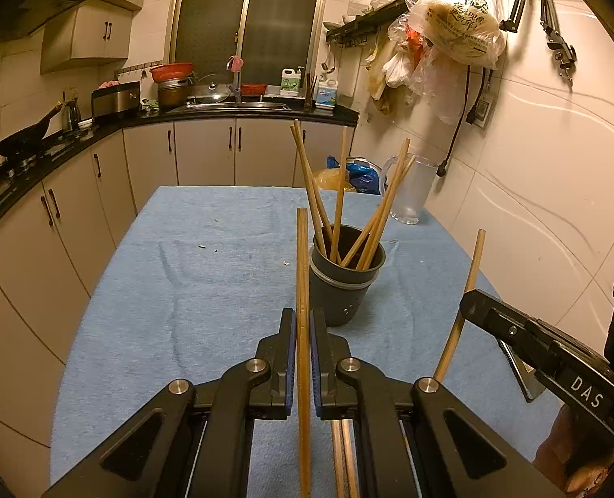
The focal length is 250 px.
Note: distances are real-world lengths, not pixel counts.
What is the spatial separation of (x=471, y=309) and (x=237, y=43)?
2099 mm

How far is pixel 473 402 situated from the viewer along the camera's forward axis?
22.0 cm

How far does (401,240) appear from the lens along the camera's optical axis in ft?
1.600

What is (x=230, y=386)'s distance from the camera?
6.8cm

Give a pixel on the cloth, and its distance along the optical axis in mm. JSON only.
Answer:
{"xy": [183, 305], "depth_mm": 286}

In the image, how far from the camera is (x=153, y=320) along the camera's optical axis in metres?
0.259

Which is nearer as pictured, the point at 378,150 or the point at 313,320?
the point at 313,320

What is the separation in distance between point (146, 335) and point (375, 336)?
28.4cm

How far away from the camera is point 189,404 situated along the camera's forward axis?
0.196 feet

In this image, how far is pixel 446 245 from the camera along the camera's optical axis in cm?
50.7

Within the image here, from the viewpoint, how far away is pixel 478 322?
11.6 cm

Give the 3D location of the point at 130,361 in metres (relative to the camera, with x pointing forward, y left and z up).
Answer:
(0.208, 0.198, -0.125)

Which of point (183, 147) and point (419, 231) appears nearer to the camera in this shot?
point (419, 231)

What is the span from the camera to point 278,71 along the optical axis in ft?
5.192

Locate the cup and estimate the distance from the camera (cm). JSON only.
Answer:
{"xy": [346, 289], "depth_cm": 25.8}

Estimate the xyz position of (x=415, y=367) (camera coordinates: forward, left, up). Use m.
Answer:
(0.264, -0.135, -0.146)

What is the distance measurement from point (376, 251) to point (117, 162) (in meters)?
1.512

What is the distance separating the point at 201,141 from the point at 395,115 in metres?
1.046

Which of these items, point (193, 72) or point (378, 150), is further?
point (193, 72)
